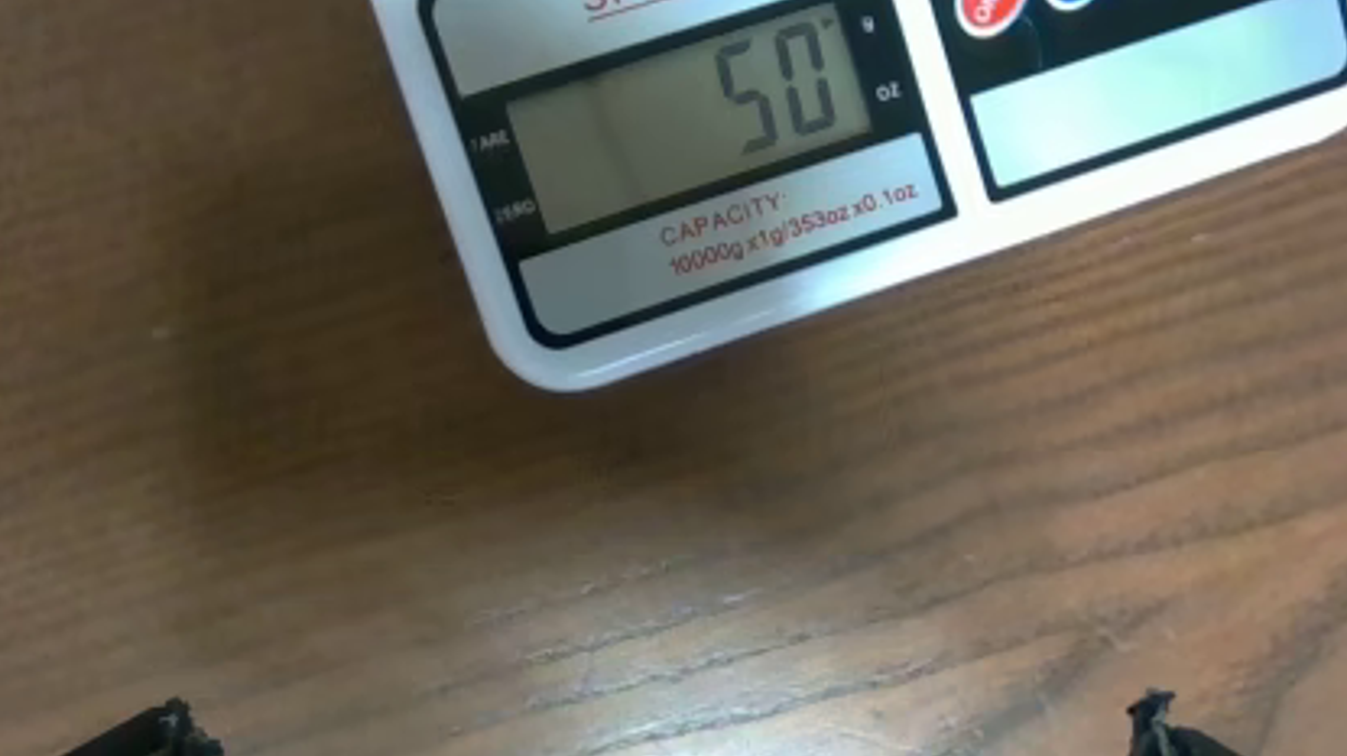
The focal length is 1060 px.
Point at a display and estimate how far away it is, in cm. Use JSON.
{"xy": [748, 98], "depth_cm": 15.4}
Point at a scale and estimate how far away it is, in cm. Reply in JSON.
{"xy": [796, 60], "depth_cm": 15.5}
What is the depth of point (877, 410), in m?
0.173
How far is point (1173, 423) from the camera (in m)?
0.179
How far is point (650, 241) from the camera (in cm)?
15.4
